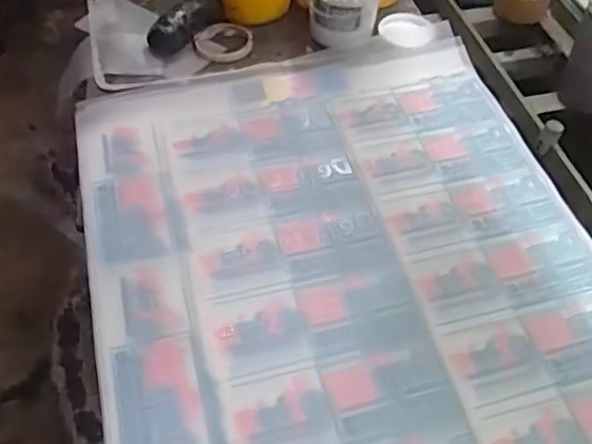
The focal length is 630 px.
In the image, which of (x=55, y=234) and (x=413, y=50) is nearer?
(x=413, y=50)

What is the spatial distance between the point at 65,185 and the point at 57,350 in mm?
547

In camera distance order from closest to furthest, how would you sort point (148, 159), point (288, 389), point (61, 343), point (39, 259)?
point (288, 389), point (148, 159), point (61, 343), point (39, 259)

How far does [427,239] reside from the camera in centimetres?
79.7

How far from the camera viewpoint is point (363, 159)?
87.8 centimetres

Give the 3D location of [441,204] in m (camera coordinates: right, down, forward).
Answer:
(0.194, -0.024, 0.836)

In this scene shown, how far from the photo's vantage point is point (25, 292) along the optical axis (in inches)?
67.62

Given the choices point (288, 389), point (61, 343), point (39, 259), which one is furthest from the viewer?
point (39, 259)

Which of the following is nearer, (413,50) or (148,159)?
(148,159)

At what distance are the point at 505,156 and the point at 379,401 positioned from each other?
420mm

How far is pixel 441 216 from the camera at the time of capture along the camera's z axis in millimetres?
822

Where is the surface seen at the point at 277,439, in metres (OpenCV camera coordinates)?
(-0.019, 0.217, 0.638)

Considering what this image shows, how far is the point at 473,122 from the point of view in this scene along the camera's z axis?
931 millimetres

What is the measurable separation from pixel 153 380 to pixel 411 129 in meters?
0.507

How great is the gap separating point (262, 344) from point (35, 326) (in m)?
1.125

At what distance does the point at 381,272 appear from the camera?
0.769 m

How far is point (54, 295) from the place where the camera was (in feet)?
5.536

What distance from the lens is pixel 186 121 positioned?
0.909 metres

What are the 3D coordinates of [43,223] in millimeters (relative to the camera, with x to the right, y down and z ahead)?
(-739, 2, 1860)

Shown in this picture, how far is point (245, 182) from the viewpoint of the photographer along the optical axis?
0.834m

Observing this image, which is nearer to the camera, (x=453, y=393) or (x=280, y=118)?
(x=453, y=393)

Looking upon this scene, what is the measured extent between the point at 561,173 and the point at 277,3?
0.518 m

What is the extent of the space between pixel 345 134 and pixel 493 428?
0.445 metres
